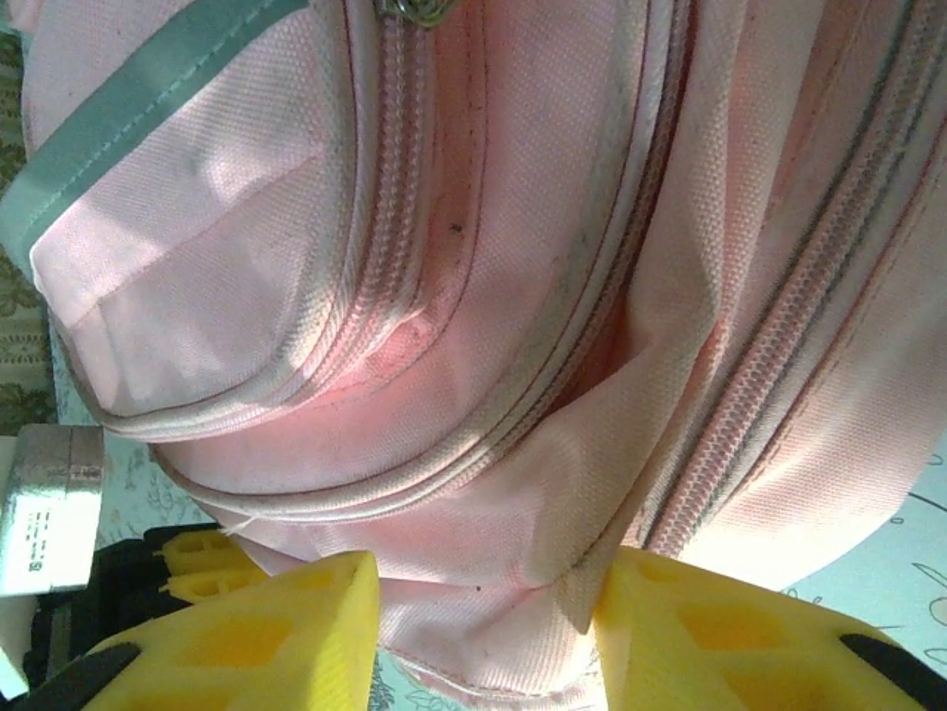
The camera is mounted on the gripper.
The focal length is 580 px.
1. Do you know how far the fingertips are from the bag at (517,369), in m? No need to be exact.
0.03 m
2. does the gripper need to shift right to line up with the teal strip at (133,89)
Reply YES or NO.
NO
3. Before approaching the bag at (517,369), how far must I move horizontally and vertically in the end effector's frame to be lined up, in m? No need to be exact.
right: 0.01 m, up: 0.03 m
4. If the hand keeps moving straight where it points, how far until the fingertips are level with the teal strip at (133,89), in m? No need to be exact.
0.03 m
